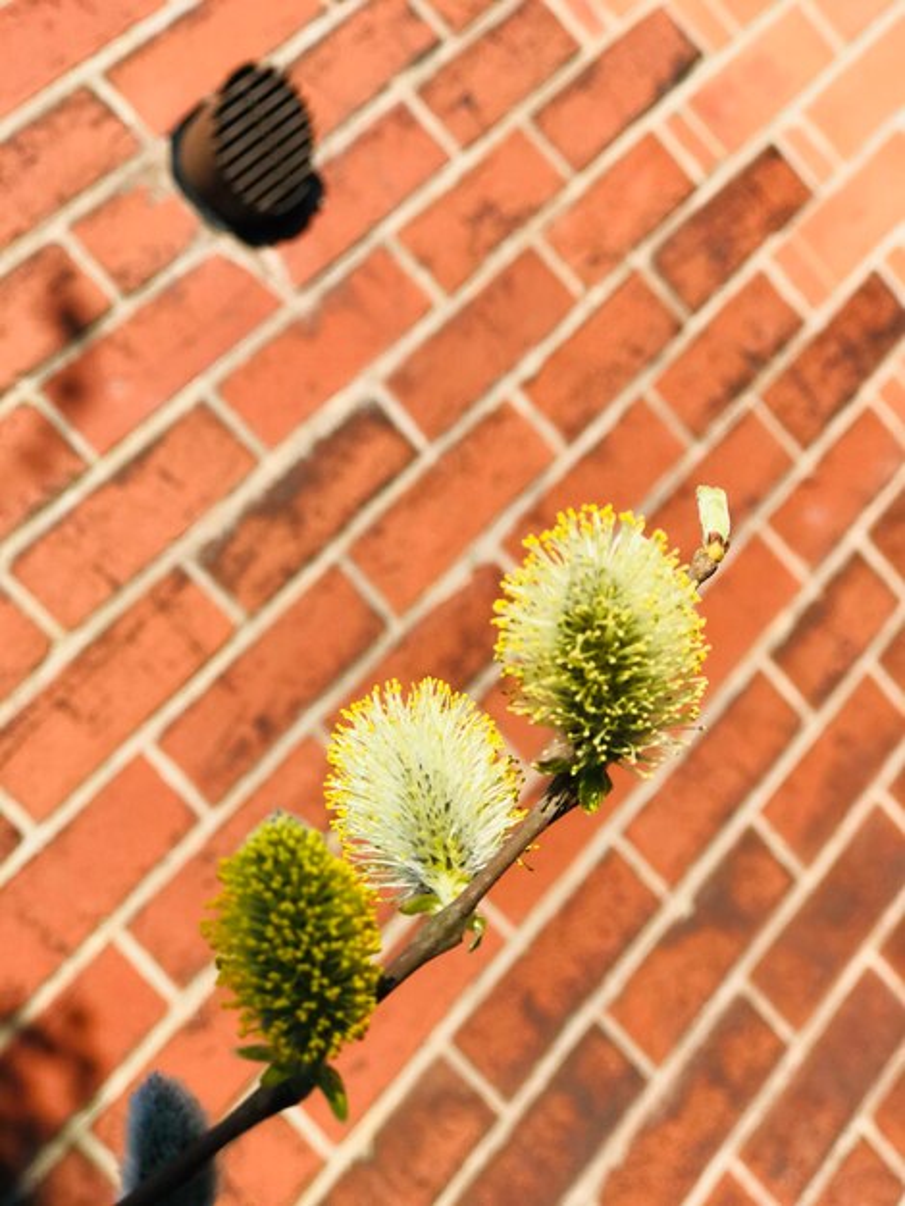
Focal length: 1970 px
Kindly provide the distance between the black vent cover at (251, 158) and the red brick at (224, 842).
~0.53 metres
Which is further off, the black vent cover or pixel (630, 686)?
The black vent cover
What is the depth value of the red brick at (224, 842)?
~1.48 metres
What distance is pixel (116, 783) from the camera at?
~1.46 metres
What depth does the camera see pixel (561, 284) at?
~1.65 metres
